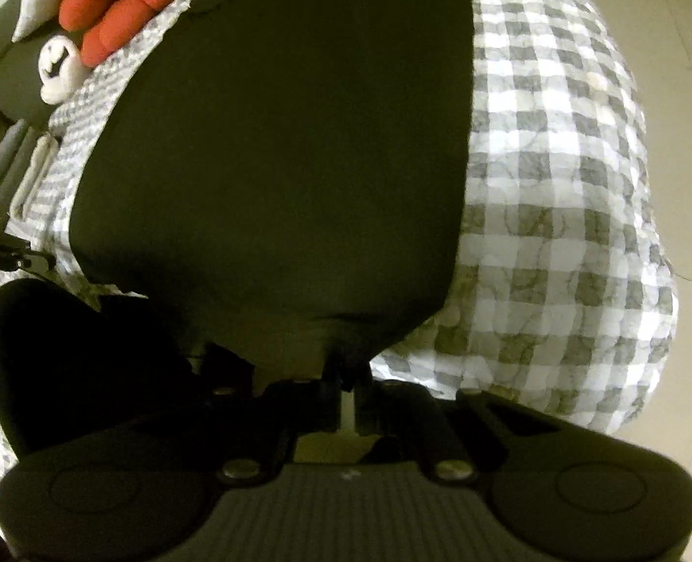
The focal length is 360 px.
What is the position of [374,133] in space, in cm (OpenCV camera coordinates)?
(1.3, -6.6, 15.2)

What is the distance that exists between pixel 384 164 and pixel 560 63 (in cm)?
10.4

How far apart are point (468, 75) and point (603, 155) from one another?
0.236ft

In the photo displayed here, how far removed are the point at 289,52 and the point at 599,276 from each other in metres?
0.20

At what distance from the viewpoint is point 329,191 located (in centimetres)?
15.3

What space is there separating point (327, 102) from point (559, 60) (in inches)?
4.72

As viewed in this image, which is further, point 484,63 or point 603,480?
point 484,63

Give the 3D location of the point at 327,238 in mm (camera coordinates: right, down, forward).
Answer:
(-8, -17, 148)

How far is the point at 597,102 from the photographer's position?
12.0cm

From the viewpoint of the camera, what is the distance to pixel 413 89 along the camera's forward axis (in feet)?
0.49

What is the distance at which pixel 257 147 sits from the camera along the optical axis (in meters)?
0.18

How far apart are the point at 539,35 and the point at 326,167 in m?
0.14

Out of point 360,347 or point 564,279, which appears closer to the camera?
point 564,279

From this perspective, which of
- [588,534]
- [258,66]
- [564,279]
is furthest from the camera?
[258,66]

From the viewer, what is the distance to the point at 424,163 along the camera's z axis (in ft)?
0.47

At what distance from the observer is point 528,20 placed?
14.0 centimetres

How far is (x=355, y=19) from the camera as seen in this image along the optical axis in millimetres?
176

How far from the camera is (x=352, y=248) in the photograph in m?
0.14

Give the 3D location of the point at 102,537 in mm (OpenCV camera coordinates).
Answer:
(-35, 37, 33)

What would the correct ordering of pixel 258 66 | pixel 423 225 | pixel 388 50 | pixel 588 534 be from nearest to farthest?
pixel 588 534
pixel 423 225
pixel 388 50
pixel 258 66

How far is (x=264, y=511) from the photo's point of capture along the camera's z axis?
0.151 ft

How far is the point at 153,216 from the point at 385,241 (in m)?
0.15

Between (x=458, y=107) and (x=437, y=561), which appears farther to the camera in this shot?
(x=458, y=107)
